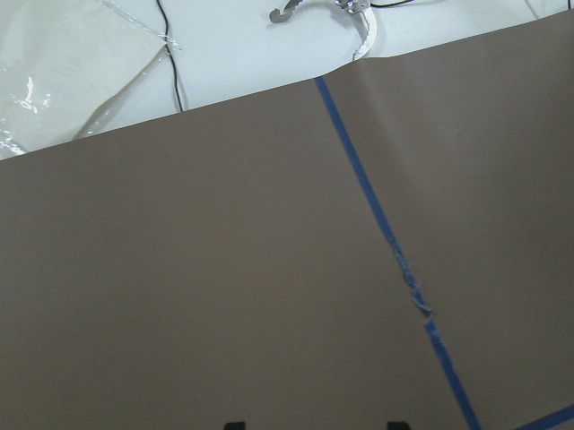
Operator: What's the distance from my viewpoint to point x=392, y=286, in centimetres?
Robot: Approximately 39.9 centimetres.
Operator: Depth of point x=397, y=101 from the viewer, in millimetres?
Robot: Somewhere near 464 millimetres.
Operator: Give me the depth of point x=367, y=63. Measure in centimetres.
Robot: Roughly 47.8 centimetres from the viewpoint.
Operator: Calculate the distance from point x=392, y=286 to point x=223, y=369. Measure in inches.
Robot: Approximately 6.9 inches.
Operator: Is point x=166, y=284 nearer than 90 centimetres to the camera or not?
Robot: Yes
